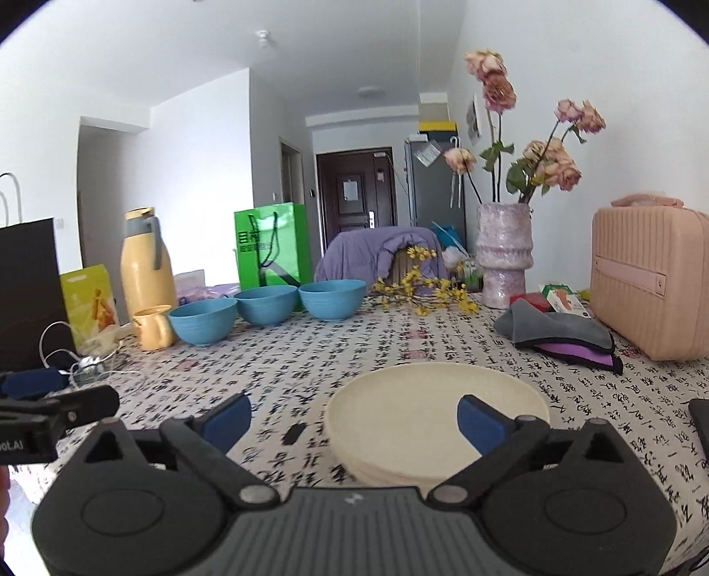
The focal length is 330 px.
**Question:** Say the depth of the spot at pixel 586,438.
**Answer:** 6.8 centimetres

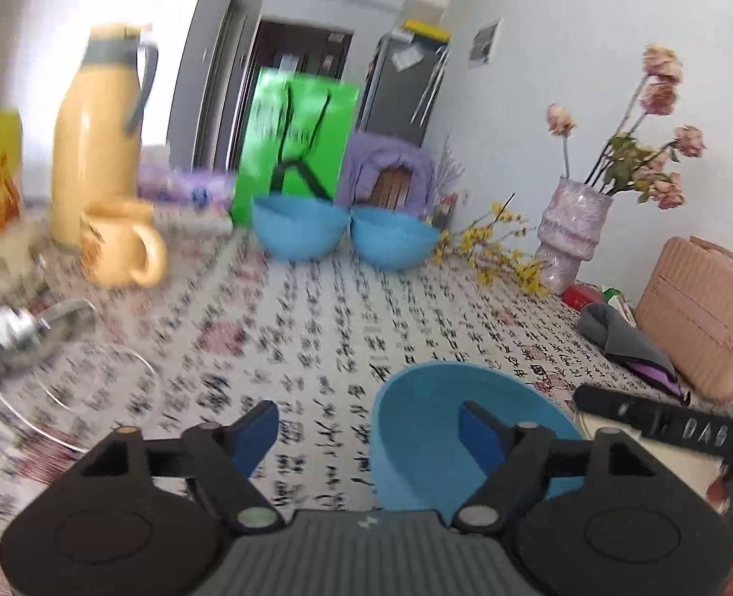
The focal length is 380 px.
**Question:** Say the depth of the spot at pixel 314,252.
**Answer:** 50.9 centimetres

